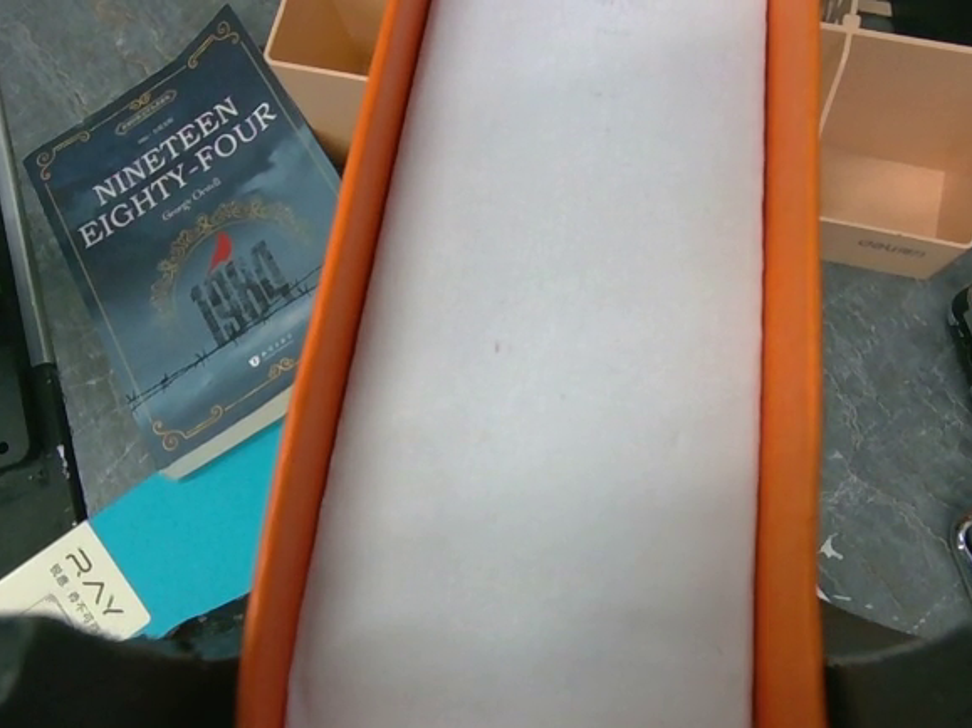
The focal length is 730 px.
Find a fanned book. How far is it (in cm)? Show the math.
Position in the image: (187, 183)
Edges: (91, 312), (330, 164)
Span in the image = √((330 - 91)² + (312 - 164)²) = 281 px
True span ≈ 14.3 cm
Depth = focal length × true span / span in the image = 730 × 14.3 / 281 = 37.1 cm
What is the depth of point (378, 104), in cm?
8.5
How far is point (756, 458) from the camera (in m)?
0.073
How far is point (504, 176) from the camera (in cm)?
8.2
